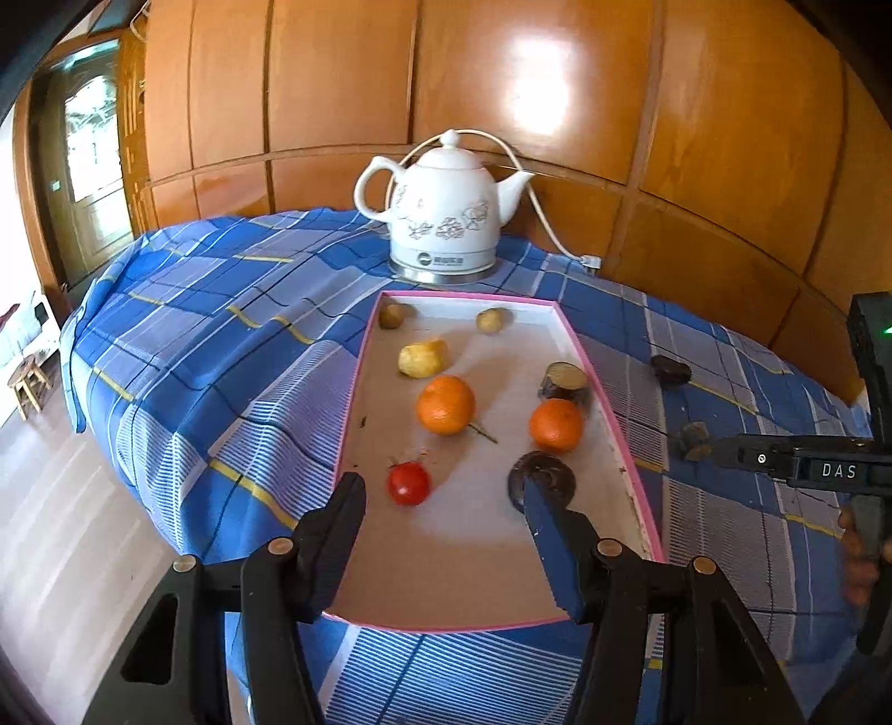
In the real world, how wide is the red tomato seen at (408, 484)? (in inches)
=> I'd say 1.1 inches.
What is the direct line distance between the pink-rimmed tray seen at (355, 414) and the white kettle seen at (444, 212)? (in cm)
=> Around 27.2 centimeters.
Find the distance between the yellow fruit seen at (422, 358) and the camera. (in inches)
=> Somewhere near 11.0 inches.
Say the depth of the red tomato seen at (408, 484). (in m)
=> Approximately 0.197 meters.
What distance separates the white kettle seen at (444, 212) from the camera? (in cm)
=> I'd say 37.2 centimeters.
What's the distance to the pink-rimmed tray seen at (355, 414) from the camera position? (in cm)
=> 23.8 centimeters or so.
